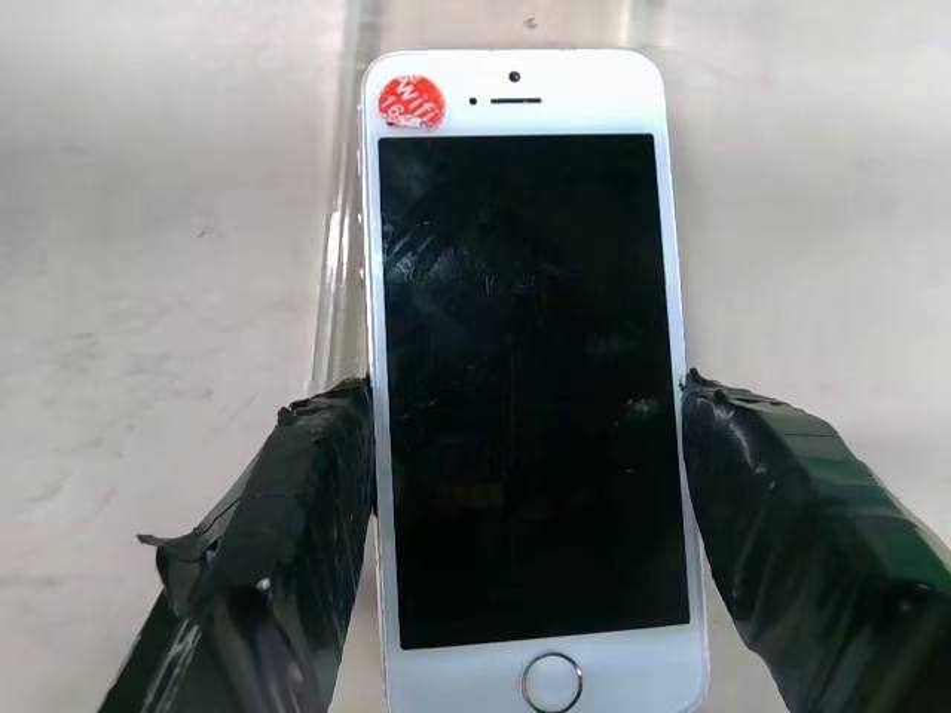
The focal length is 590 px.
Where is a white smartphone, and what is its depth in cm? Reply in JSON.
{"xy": [525, 388], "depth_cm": 9.8}
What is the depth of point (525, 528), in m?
0.10
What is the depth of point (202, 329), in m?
0.11
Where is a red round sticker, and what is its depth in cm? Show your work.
Position in the image: (404, 100)
Opposite edges: (379, 98), (444, 103)
Apparent size = √((444 - 379)² + (103 - 98)²) = 65 px
Real size ≈ 1.1 cm
Depth = focal length · real size / apparent size = 590 · 1.1 / 65 = 10.0 cm
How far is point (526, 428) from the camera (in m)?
0.10
